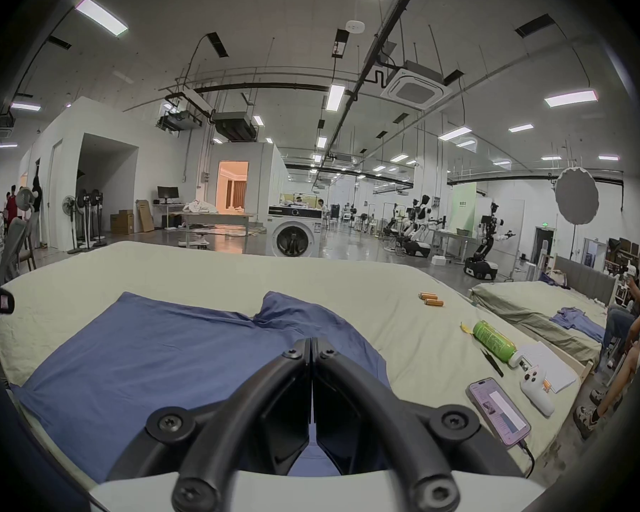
Which would the camera see as farther away: the surface at (199, 154) or the surface at (353, 151)?
Answer: Looks like the surface at (353, 151).
Which one is less deep in the scene, the surface at (418, 141) or the surface at (151, 359)?
Answer: The surface at (151, 359) sits closer.
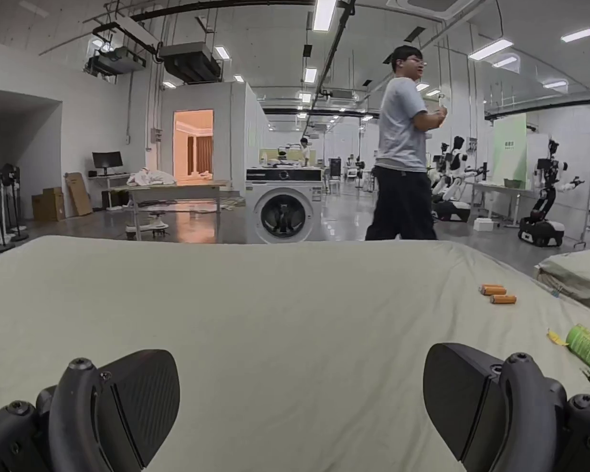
Which would the camera see as farther away: the surface at (476, 307) or the surface at (157, 123)?
Answer: Looks like the surface at (157, 123).
Which one is less deep in the scene, the surface at (382, 334) or the surface at (236, 15)?
Answer: The surface at (382, 334) sits closer.
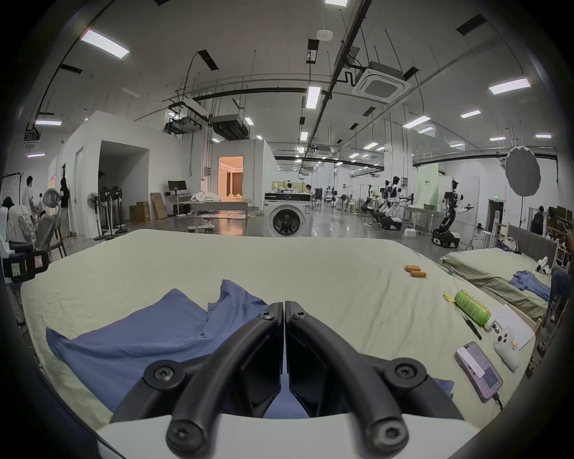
Which would the camera see as farther away: the surface at (235, 253) or the surface at (402, 241)?
Answer: Looks like the surface at (402, 241).
Which one is less deep in the scene, the surface at (372, 239) or the surface at (433, 281)?
Answer: The surface at (433, 281) sits closer.
